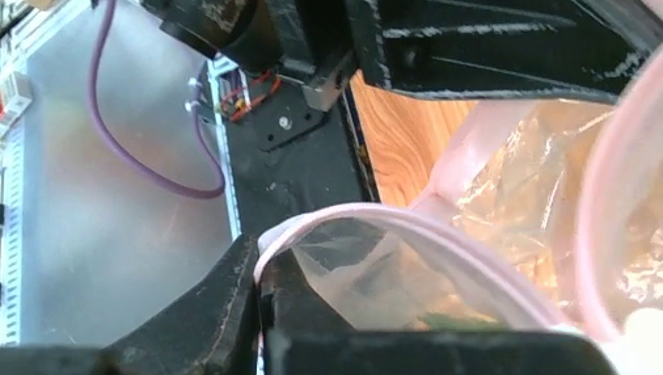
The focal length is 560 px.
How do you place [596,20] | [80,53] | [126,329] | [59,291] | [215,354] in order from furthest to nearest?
[80,53], [59,291], [126,329], [596,20], [215,354]

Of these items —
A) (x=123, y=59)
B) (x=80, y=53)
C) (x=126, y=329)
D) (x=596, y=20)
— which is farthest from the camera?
(x=80, y=53)

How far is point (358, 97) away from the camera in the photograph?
18.16 inches

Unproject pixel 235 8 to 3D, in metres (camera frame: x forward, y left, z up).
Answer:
(0.418, 0.073, 0.135)

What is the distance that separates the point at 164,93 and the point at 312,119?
21.6 cm

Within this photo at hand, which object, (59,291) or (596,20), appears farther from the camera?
(59,291)

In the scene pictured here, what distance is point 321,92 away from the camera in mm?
163

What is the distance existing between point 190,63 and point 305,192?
0.226 m

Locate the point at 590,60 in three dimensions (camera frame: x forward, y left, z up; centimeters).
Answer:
(14.7, -6.5, 3.2)

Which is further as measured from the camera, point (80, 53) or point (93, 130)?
point (80, 53)

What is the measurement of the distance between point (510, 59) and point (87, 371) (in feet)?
0.480

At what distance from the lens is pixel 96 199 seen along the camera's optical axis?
24.45 inches

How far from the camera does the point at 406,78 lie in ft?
0.557

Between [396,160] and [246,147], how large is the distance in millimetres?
150

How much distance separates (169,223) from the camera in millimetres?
545

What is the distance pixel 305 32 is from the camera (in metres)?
0.154

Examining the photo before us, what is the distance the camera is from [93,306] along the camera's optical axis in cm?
57.8

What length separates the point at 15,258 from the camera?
68.5cm

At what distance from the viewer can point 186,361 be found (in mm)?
72

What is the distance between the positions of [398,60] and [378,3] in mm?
22

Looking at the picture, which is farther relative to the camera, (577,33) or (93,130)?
(93,130)

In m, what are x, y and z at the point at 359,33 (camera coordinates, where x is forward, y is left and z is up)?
(0.159, -0.008, 0.043)

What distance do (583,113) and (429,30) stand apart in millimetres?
187
